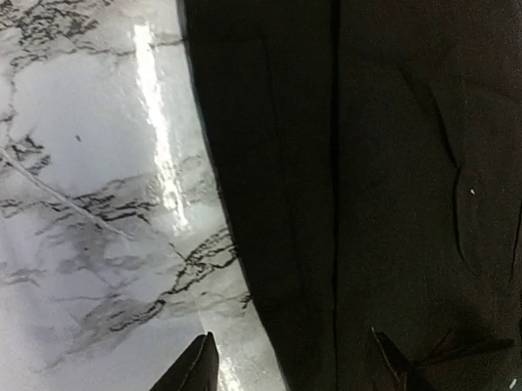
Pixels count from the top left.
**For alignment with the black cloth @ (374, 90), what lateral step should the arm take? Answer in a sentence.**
To line the gripper up with the black cloth @ (374, 90), it needs to move 3.1 cm right.

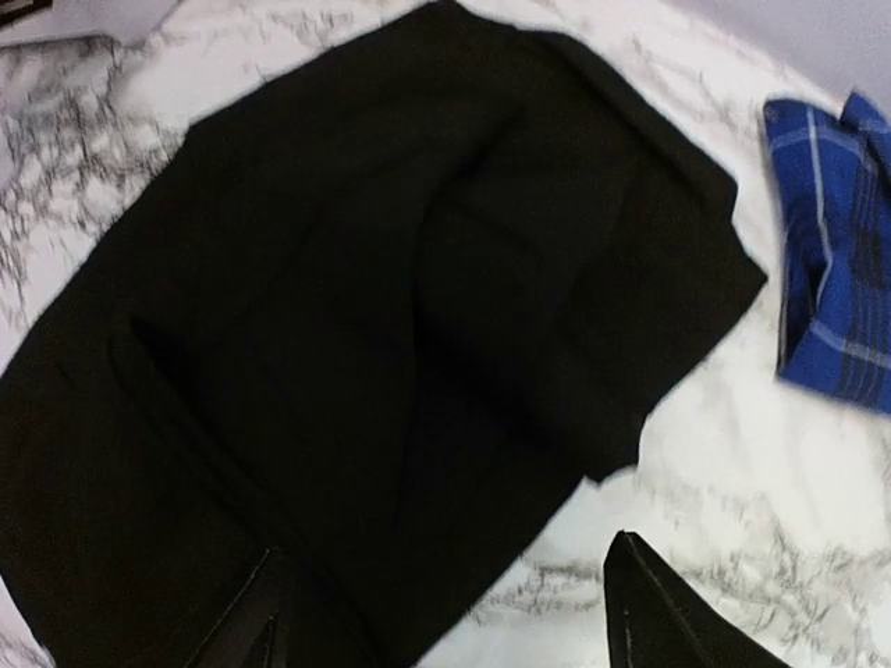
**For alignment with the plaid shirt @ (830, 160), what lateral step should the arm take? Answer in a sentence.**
To line the gripper up with the plaid shirt @ (830, 160), it needs to move 22.3 cm right.

